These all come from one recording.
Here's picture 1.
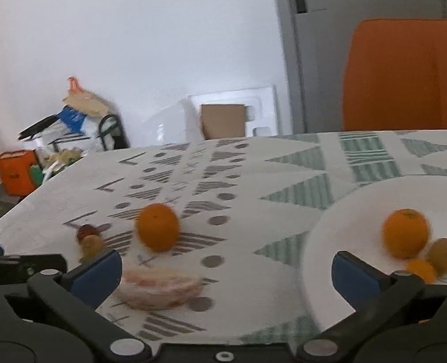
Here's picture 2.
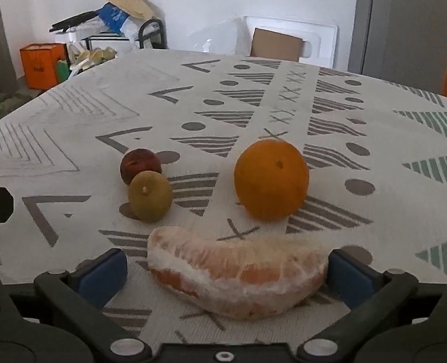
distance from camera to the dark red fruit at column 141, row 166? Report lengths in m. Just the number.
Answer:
0.19
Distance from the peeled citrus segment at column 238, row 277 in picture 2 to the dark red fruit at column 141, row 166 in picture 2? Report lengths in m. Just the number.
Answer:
0.10
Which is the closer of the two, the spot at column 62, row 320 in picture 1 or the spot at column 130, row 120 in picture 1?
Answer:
spot at column 62, row 320 in picture 1
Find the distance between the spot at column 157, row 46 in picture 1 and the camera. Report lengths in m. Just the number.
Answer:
1.67
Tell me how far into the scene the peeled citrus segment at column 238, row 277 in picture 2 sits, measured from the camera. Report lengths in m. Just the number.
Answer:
0.13
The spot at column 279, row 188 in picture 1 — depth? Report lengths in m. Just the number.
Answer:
0.35
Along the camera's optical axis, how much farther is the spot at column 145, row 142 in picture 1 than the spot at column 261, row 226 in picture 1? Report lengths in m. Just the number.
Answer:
1.59
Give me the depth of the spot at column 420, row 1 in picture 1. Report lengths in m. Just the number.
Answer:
1.21
